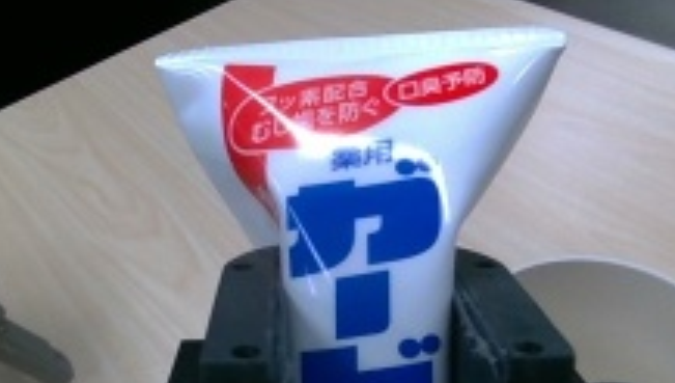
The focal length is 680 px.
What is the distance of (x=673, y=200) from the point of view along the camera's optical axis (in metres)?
0.37

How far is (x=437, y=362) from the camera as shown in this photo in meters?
0.09

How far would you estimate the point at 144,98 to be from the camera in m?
0.53

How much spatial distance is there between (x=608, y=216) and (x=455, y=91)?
1.002 feet

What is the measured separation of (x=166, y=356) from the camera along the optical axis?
12.95 inches

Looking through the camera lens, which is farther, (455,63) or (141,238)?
(141,238)

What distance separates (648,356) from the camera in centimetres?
21.6

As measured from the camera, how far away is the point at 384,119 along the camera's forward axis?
3.50 inches

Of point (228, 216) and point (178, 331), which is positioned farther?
point (228, 216)

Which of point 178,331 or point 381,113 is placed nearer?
point 381,113

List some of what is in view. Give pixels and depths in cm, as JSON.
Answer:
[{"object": "white toothpaste tube", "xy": [356, 266], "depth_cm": 8.7}, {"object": "white mug", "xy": [636, 344], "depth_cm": 21.8}]

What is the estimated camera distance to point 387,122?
0.291 ft

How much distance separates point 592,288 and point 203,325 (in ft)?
0.65

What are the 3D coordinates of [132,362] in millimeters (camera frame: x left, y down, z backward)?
(104, 86, -329)

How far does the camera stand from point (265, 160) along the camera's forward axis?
3.48 inches

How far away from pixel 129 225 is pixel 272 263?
0.34 metres

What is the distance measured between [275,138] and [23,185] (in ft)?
1.42

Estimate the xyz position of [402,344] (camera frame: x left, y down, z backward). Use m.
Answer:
(-0.008, 0.020, -0.088)
